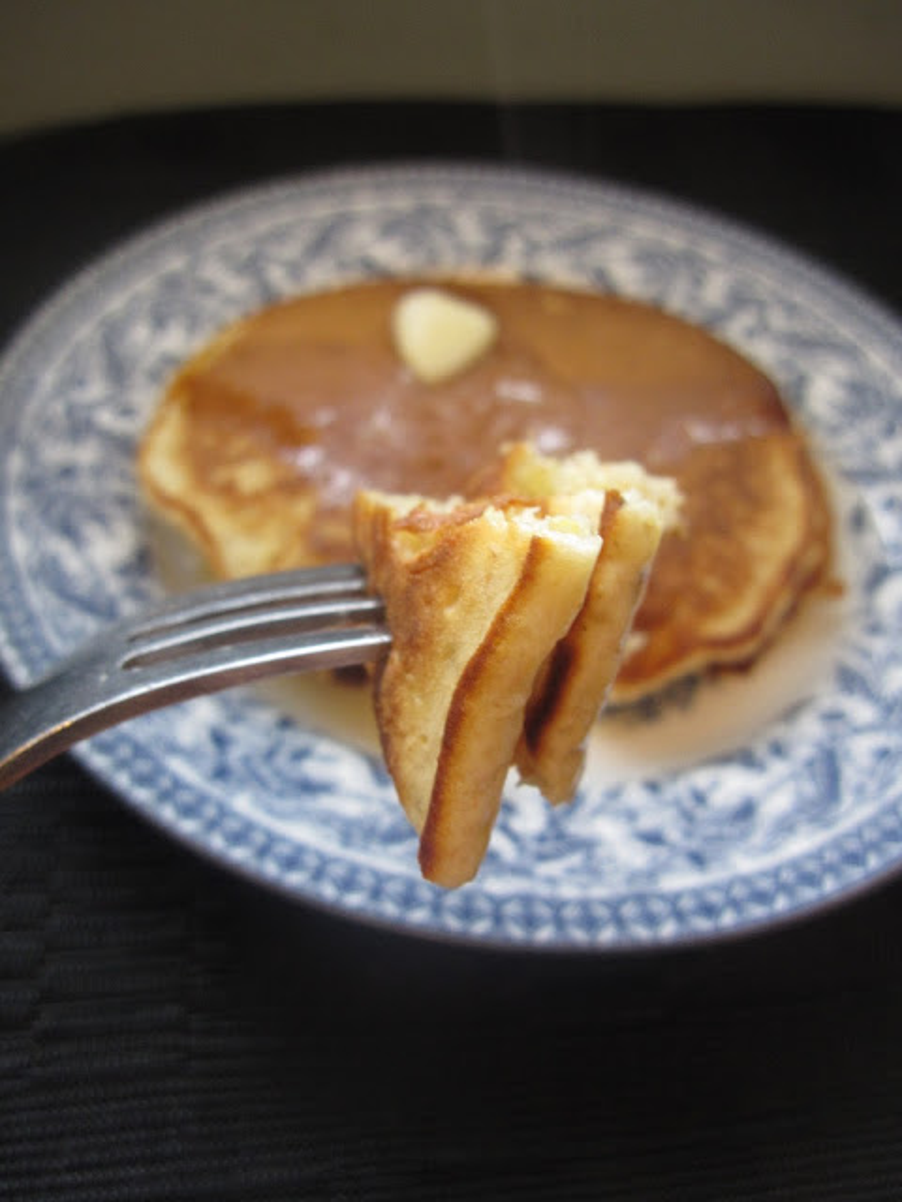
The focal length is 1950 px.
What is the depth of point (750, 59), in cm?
49.2
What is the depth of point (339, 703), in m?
0.348
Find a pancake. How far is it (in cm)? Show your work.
Pixel: (438, 438)
Edges: (162, 399), (822, 500)
Apparent size = sqrt((822 - 162)**2 + (500 - 399)**2) = 668 px
True size ~ 12.8 cm
Depth = focal length * true size / apparent size = 1950 * 12.8 / 668 = 37.4 cm
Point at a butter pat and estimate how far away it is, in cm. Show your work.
Pixel: (440, 333)
Edges: (393, 327), (495, 339)
Apparent size = sqrt((495 - 393)**2 + (339 - 327)**2) = 103 px
True size ~ 2.0 cm
Depth = focal length * true size / apparent size = 1950 * 2.0 / 103 = 37.9 cm
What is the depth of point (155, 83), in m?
0.465
